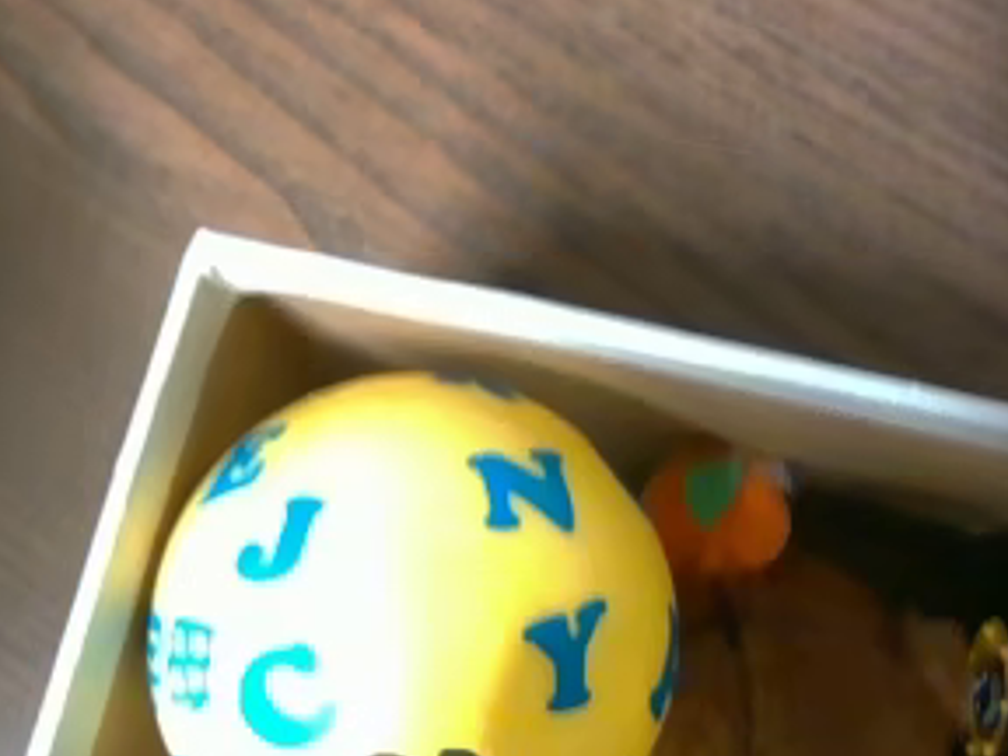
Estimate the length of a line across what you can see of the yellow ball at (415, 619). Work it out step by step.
Actual size ~ 6.1 cm
Edge pixels: (150, 634), (674, 605)
Size in pixels = sqrt((674 - 150)**2 + (634 - 605)**2) = 525 px
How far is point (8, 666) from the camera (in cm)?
23.6
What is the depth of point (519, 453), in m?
0.13
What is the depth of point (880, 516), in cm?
19.4
